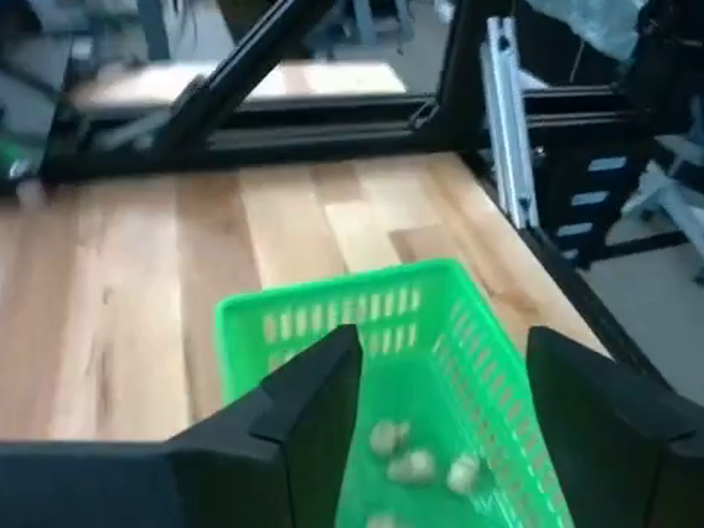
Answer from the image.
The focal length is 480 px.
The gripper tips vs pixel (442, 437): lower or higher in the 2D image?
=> higher
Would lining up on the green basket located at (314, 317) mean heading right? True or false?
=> false
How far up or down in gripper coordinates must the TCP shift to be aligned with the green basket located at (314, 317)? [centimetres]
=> down 4.0 cm
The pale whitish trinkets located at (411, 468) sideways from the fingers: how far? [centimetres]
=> left 0.8 cm
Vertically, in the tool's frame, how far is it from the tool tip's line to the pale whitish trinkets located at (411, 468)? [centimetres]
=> down 10.1 cm
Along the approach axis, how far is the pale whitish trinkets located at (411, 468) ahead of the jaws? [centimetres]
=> 7.2 cm
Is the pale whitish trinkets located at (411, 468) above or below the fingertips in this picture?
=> below
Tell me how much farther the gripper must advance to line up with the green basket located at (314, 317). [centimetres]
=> 10.0 cm
